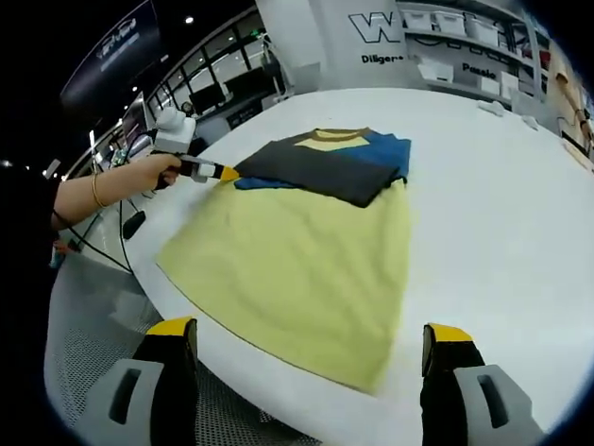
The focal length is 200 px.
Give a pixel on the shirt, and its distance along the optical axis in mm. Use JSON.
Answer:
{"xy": [324, 164], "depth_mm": 318}

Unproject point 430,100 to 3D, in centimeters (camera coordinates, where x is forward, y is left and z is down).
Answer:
(52.9, -49.8, -48.0)

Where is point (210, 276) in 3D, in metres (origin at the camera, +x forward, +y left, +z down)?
(0.226, 0.109, 0.065)

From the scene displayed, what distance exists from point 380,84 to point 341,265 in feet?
8.843

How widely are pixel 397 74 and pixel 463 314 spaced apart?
2710 millimetres

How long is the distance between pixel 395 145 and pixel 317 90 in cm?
206.4

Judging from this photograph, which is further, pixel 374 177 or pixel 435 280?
pixel 374 177

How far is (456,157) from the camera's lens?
25.5 cm

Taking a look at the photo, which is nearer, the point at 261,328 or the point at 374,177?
the point at 261,328

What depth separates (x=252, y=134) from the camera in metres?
0.615

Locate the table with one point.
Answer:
(503, 214)

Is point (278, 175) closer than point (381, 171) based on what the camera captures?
No

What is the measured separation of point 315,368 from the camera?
0.410ft

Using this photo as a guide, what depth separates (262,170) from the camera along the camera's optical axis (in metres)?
0.362

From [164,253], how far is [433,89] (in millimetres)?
2523

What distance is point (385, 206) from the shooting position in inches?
8.67

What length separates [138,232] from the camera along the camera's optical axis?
1.339ft

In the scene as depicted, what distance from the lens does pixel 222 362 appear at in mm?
146

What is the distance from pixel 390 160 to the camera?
283 mm

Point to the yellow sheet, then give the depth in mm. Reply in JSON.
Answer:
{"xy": [296, 270], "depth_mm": 197}
